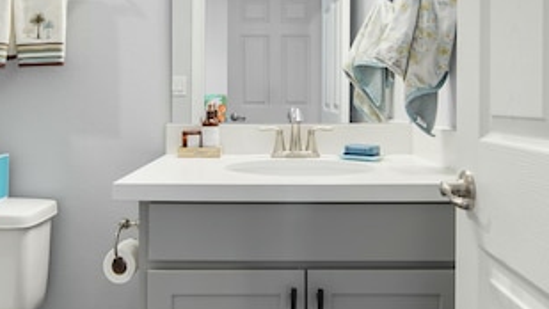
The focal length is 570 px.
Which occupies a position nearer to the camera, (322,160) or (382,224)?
(382,224)

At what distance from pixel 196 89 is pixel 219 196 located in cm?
73

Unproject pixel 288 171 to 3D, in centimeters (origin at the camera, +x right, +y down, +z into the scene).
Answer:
(4, 5, 171)

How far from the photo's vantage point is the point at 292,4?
187 cm

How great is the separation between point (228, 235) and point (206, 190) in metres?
0.12

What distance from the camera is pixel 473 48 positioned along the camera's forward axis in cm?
92

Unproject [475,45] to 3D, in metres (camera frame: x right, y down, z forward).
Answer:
(0.32, -0.18, 0.91)

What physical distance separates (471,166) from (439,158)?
677 millimetres

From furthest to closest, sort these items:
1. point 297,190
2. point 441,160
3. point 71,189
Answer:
point 71,189 > point 441,160 > point 297,190

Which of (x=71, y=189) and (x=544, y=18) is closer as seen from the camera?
(x=544, y=18)

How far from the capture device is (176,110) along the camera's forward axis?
6.16ft

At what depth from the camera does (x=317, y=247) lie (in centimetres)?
129

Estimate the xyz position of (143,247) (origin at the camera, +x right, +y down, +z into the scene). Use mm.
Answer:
(-295, 207, 1285)

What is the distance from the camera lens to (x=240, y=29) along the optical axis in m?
1.87

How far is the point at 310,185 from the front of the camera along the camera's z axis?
4.06ft

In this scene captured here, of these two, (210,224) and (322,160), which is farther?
(322,160)

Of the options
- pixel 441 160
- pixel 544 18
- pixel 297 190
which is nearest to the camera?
pixel 544 18

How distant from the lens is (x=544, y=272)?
718 millimetres

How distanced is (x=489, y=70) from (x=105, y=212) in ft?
4.53

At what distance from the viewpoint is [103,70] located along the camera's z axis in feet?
6.10

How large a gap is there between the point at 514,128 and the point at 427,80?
2.12 ft

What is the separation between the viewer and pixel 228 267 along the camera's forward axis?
50.7 inches

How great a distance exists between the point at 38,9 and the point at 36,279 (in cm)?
83
